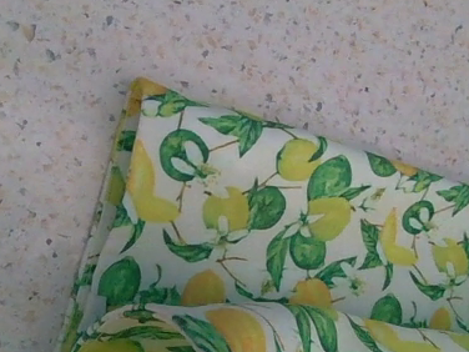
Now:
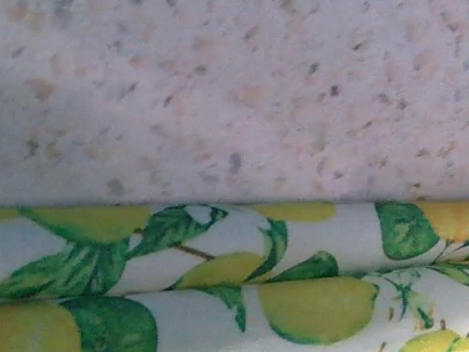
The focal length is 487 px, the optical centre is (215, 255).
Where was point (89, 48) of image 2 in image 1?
[273, 35]
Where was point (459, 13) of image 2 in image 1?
[426, 74]
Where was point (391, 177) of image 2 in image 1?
[386, 141]
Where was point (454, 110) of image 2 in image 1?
[420, 119]
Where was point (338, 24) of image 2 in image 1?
[372, 60]
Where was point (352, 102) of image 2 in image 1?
[373, 98]
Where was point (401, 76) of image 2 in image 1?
[396, 94]
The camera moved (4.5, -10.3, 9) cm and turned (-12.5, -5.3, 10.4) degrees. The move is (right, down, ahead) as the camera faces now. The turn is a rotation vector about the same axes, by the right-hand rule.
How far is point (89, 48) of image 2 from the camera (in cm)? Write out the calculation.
Match in image 1: (273, 35)
Lens distortion: small
Without the rotation = (273, 35) rotated by (12.5, 5.3, -10.4) degrees = (273, -126)
Disparity in x = 273 − 89 = 184 px
Pixels from centre = 273 − 215 = 58 px
Depth = (focal length × move right − pixels from centre × move ahead) ÷ disparity = (487 × 4.5 − 58 × 9) ÷ 184 = (2191.5 − 522) ÷ 184 = 1669.5 ÷ 184 = 9.1 cm
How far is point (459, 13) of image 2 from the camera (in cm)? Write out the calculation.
Match in image 1: (426, 74)
Lens distortion: small
Without the rotation = (426, 74) rotated by (12.5, 5.3, -10.4) degrees = (460, -120)
Disparity in y = -120 − 13 = -133 px
Pixels from centre = -120 − 255 = -375 px
Depth = (focal length × move down − pixels from centre × move ahead) ÷ disparity = (487 × (-10.3) − (-375) × 9) ÷ (-133) = (-5016.1 − (-3375)) ÷ (-133) = -1641.1 ÷ (-133) = 12.3 cm
